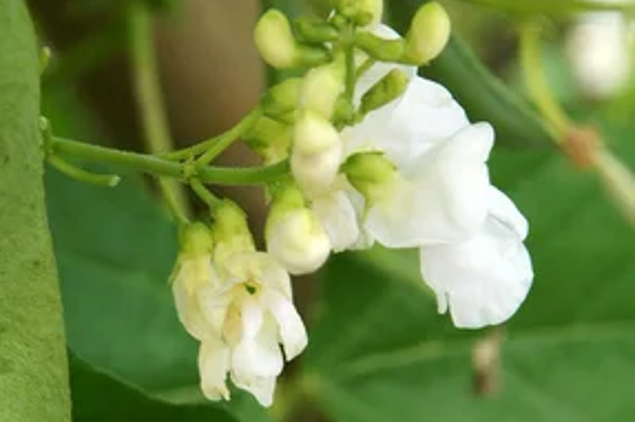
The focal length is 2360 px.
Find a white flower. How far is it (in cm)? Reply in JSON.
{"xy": [237, 310], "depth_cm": 26.8}
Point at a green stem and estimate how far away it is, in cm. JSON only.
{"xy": [167, 164], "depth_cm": 27.2}
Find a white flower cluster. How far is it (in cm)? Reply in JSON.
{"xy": [350, 195], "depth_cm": 27.0}
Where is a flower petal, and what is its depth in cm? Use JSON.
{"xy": [436, 193], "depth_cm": 26.1}
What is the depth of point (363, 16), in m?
0.268
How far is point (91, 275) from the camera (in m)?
0.386
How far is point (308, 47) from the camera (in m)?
0.276
